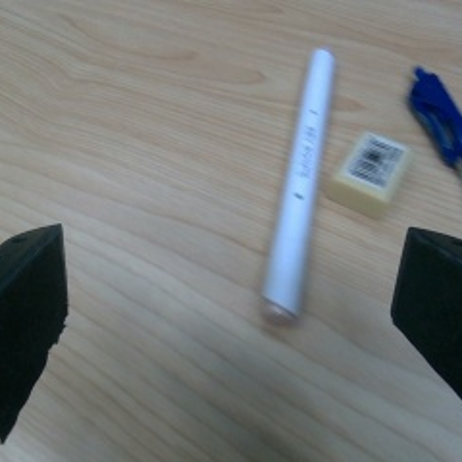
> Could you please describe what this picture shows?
A white pen-like stick, a small cream block with a printed label and a blue object lie on a light wood-grain surface, with dark gripper fingers at the left and right edges.
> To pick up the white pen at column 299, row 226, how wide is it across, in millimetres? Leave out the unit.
13
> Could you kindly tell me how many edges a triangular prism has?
Nine edges
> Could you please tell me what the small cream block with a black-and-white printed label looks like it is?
Probably an eraser
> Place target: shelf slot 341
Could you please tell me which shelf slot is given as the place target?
The place target is shelf slot 341.
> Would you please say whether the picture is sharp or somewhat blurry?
Somewhat blurry
